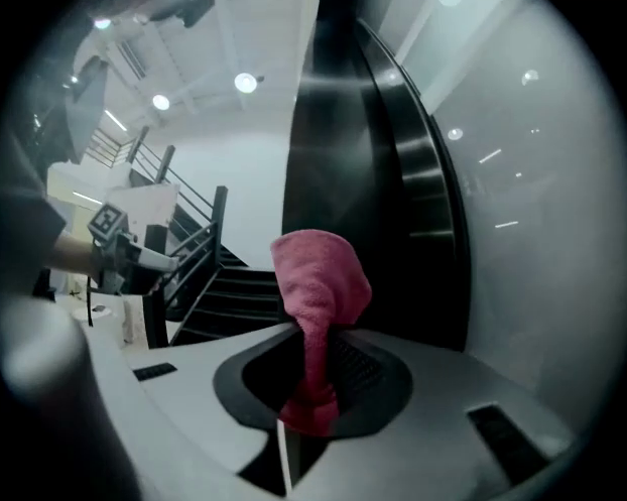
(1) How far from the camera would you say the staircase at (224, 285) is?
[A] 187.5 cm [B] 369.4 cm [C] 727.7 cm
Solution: A
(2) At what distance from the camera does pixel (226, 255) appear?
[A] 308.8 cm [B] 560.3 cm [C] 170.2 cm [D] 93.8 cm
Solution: A
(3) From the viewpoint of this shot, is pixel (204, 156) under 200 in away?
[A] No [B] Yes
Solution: B
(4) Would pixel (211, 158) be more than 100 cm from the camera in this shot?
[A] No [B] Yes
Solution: B
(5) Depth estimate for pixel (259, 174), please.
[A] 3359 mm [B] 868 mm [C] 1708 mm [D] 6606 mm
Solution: A
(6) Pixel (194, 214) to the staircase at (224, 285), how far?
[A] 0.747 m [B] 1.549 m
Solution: B
